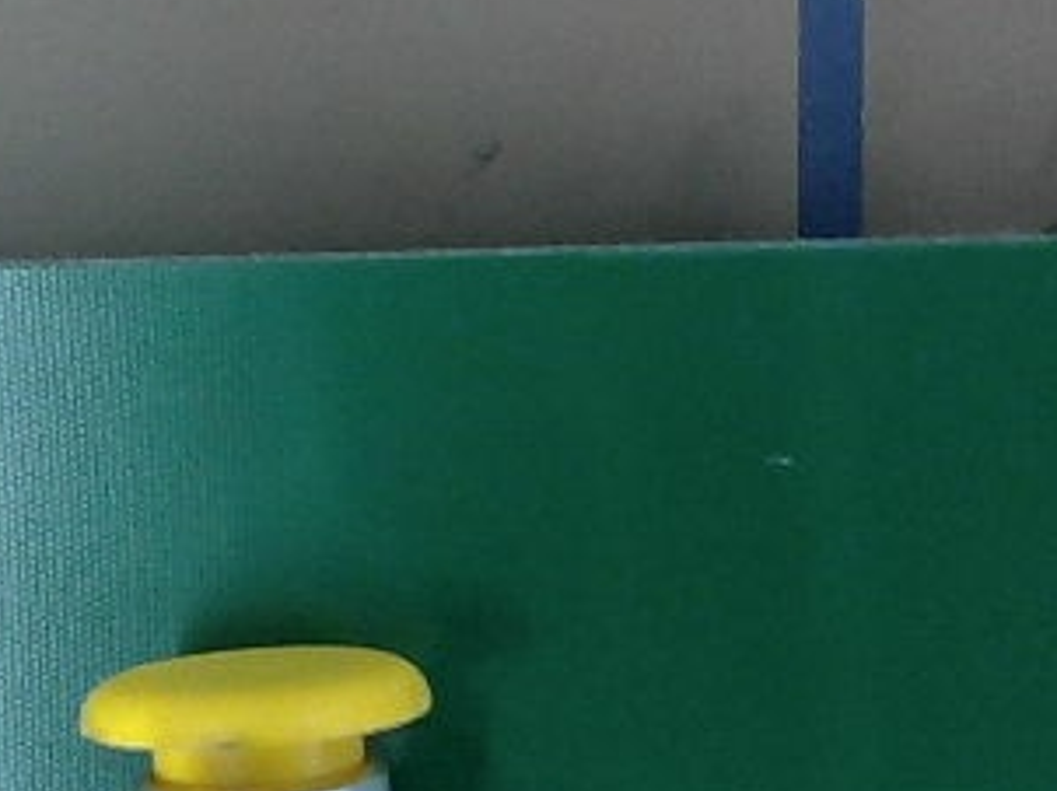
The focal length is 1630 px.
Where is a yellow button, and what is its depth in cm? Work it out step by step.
Position in the image: (243, 722)
Edges: (85, 732), (424, 712)
Apparent size = √((424 − 85)² + (732 − 712)²) = 340 px
True size ≈ 4.0 cm
Distance = focal length × true size / apparent size = 1630 × 4.0 / 340 = 19.2 cm
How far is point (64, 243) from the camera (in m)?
0.275
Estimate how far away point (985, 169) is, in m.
0.262
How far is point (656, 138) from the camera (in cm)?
26.7
